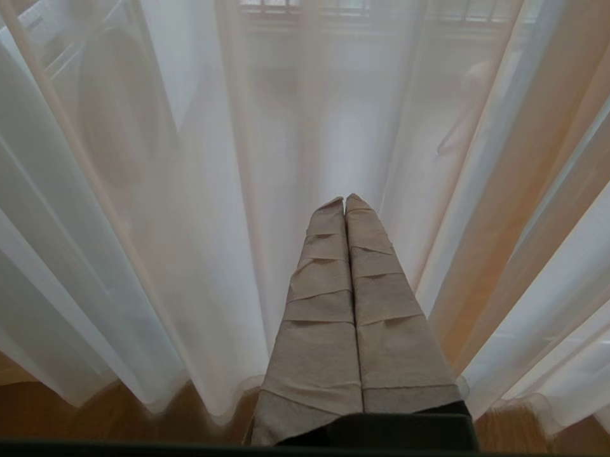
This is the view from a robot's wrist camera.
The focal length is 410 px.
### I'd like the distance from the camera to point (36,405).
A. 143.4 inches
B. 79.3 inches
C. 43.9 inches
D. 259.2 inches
C

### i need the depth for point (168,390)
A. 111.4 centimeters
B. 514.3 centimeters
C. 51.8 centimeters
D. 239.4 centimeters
A

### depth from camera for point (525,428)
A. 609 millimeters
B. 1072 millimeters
B

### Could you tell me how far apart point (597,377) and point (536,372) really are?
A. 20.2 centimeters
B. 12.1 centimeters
B

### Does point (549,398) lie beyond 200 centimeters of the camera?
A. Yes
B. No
B

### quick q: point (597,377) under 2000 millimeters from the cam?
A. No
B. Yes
B

